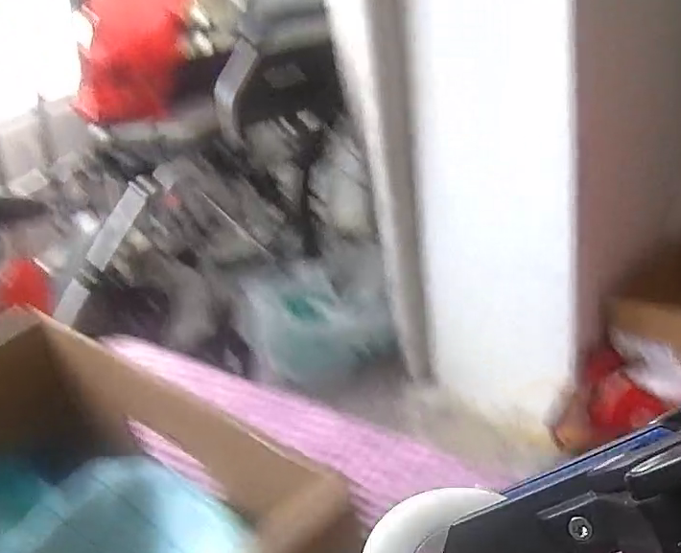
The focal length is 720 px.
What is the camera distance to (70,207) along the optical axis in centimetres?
140.4

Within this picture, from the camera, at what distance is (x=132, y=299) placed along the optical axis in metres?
1.578

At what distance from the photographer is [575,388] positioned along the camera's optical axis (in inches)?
39.88

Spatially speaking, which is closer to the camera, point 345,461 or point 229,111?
point 345,461

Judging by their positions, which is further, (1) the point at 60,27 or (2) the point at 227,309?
(1) the point at 60,27

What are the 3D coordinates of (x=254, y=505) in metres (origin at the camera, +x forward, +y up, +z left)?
(0.280, -0.091, 0.036)

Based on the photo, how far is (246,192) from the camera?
4.080ft

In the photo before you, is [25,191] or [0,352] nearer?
[0,352]

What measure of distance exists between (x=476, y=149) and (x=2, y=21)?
1.255 metres

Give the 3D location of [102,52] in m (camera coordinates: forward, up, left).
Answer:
(1.297, 0.442, 0.465)

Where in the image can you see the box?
(292, 491)

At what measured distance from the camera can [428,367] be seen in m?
1.242

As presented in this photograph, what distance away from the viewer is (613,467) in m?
0.110

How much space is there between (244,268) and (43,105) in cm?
84.1

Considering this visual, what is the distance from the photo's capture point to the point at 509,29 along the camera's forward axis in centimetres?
87.2

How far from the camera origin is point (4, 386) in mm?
398

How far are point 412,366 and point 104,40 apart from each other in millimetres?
856

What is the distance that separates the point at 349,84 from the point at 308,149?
16.2 cm
